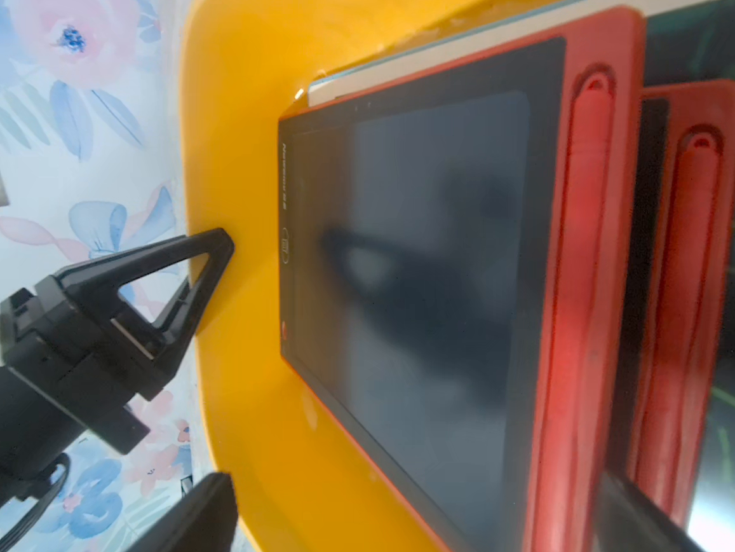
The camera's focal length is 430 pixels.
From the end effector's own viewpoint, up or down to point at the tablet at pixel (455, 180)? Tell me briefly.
Up.

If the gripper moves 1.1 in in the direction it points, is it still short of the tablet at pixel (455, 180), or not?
yep

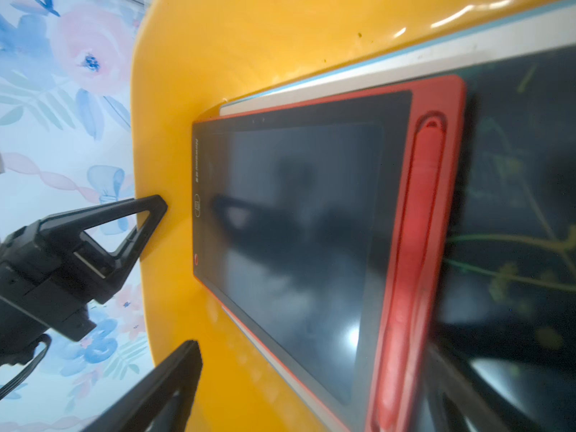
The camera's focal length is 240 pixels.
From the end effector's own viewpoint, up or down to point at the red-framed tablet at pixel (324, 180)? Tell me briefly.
Up.

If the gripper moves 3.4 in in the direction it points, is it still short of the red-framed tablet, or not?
nope

